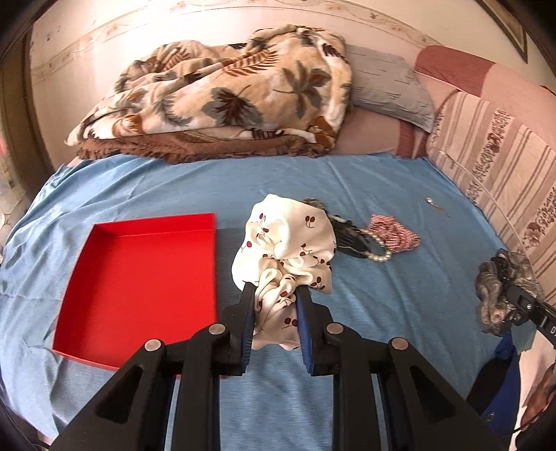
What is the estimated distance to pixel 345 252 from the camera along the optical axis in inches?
12.65

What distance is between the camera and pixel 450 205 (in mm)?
449

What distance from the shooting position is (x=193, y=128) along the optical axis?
0.446 metres

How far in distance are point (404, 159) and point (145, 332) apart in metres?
0.822

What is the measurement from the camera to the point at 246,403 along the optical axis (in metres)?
0.165

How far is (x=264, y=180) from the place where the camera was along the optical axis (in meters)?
0.448

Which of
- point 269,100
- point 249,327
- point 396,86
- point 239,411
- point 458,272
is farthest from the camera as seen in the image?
point 396,86

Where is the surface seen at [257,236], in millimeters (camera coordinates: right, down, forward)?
(-10, 2, 111)

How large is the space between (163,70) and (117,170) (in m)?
0.405

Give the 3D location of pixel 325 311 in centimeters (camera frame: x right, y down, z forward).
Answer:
(2.2, 3.6, 9.0)

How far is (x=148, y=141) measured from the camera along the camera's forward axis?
0.481 m

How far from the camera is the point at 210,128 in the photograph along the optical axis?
46.2 cm

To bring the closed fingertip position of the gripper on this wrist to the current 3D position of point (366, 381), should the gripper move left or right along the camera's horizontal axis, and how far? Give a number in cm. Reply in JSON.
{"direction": "right", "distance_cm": 2.8}

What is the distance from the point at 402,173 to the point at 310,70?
38.8 cm

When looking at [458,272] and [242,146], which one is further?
[242,146]

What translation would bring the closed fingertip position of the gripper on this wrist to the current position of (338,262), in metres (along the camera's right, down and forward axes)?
(0.094, 0.010, 0.183)

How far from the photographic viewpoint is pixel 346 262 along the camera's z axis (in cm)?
31.2

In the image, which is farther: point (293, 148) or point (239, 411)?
point (293, 148)

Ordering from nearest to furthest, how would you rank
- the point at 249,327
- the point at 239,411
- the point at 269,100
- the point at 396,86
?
1. the point at 249,327
2. the point at 239,411
3. the point at 269,100
4. the point at 396,86

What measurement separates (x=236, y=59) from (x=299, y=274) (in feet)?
2.029

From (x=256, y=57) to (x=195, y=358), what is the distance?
2.045 feet

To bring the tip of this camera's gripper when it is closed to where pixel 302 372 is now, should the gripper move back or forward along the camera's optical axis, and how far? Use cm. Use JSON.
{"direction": "forward", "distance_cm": 6.5}

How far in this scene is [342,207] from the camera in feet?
1.323

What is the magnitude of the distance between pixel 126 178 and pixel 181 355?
51.7 centimetres

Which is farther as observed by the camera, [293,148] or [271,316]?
[293,148]

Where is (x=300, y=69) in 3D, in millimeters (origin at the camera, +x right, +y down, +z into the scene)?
(59, -401, 408)

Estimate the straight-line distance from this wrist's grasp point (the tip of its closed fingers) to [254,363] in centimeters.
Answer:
13.1
